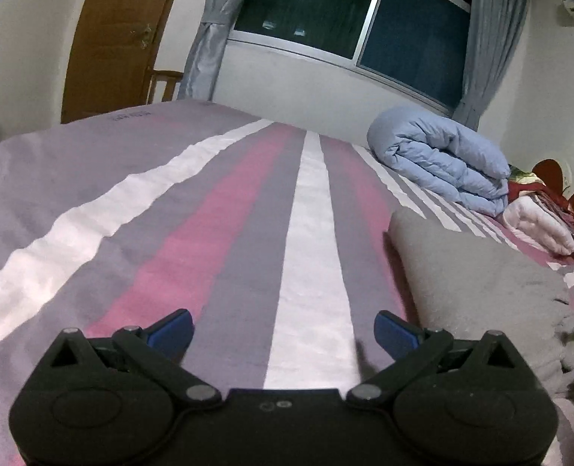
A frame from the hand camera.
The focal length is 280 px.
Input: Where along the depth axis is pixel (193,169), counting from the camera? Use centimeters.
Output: 38.7 centimeters
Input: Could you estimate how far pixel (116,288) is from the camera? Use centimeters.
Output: 15.3 centimeters
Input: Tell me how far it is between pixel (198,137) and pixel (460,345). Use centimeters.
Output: 60.4 centimeters
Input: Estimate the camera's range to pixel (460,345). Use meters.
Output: 0.081 meters
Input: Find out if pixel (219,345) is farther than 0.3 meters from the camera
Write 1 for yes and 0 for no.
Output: 0
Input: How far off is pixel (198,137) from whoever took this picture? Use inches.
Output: 22.4 inches
